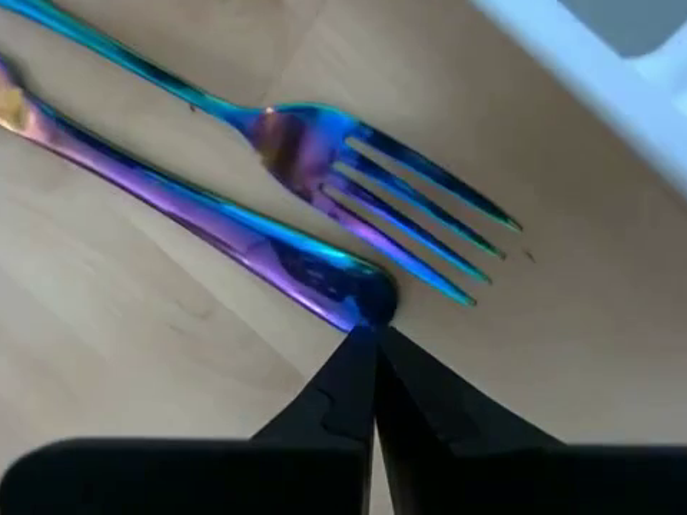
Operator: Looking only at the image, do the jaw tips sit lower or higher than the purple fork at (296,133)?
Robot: lower
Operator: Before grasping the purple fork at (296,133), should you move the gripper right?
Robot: no
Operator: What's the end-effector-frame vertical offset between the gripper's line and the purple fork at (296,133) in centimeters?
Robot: up 4.5 cm
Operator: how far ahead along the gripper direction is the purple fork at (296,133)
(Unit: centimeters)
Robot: 2.4 cm
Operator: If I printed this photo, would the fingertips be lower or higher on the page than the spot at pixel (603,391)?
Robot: higher
